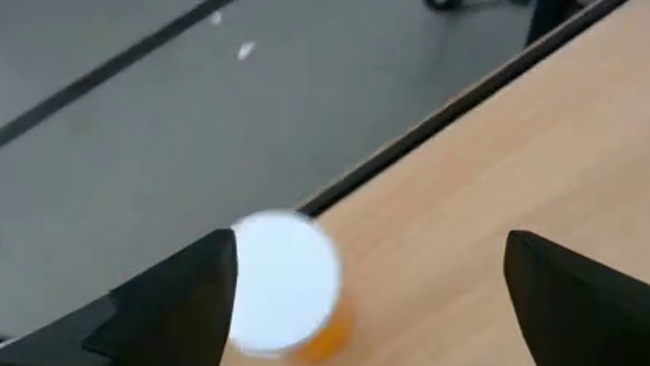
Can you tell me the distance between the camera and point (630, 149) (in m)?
0.23

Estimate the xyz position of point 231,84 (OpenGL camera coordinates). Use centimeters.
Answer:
(-26.6, 28.0, -144.4)

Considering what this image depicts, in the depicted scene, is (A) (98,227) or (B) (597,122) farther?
(A) (98,227)

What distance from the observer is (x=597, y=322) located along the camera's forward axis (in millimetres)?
76

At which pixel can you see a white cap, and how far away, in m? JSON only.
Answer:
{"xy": [284, 287], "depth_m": 0.159}

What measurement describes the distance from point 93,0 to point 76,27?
11.9 cm

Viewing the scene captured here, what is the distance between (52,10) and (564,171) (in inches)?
75.15

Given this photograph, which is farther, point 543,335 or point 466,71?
point 466,71

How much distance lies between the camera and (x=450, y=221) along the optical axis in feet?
0.74

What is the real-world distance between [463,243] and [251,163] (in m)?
1.13

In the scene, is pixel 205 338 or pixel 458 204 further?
pixel 458 204

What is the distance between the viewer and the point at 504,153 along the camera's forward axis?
23.5 cm

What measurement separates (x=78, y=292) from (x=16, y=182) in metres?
0.42

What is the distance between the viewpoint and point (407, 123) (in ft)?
4.21

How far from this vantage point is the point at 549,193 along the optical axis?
22.4cm

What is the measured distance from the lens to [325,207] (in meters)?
0.26

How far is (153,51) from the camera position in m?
1.55

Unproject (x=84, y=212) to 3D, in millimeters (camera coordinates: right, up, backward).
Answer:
(-636, -77, -1345)
